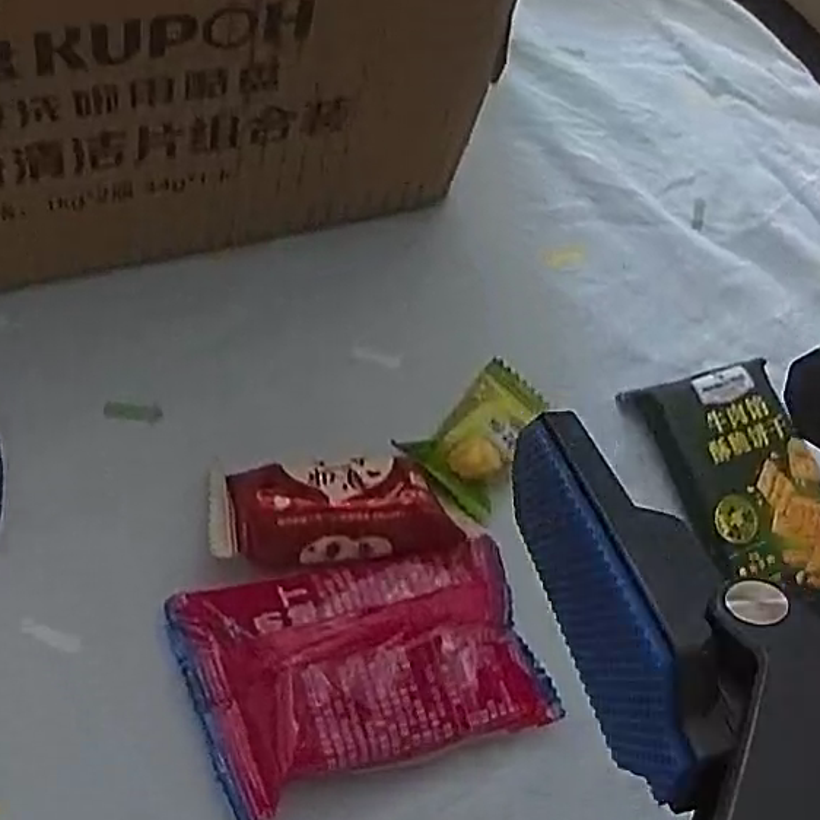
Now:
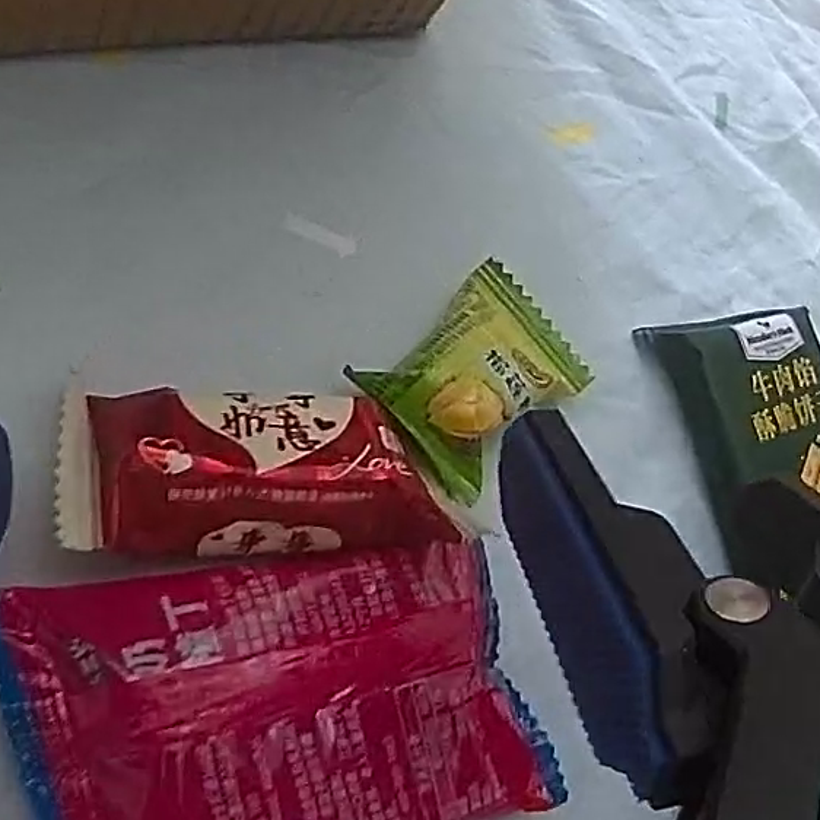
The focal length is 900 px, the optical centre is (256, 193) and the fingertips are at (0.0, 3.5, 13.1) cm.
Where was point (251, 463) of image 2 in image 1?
[326, 500]
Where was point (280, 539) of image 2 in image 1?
[352, 548]
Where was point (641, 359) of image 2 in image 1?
[623, 414]
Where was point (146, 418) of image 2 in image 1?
[262, 481]
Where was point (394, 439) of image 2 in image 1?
[421, 480]
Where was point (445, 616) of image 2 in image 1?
[466, 590]
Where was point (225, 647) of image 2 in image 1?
[319, 615]
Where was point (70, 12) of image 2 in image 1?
[188, 228]
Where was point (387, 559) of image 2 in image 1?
[424, 557]
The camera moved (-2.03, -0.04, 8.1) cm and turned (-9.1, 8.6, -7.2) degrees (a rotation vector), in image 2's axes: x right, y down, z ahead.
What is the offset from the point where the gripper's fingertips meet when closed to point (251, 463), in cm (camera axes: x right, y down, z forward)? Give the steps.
Match in image 1: (326, 500)
Lens distortion: too large to triangulate
Depth by eye: about 12.1 cm
Right of the camera: about -0.1 cm
Down from the camera: about 3.8 cm
From the fingertips = (right, down, depth) - fingertips = (-0.1, 3.8, 12.1) - (0.0, 3.5, 13.1) = (-0.1, 0.3, -1.0) cm
Is that point where the fingertips would close? yes
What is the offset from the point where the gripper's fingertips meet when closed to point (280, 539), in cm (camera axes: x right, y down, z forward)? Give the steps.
Match in image 1: (352, 548)
Lens distortion: too large to triangulate
Depth by eye: about 12.4 cm
Right of the camera: about 0.4 cm
Down from the camera: about 5.0 cm
From the fingertips = (right, down, depth) - fingertips = (0.4, 5.0, 12.4) - (0.0, 3.5, 13.1) = (0.4, 1.5, -0.7) cm
Is that point where the fingertips would close? maybe
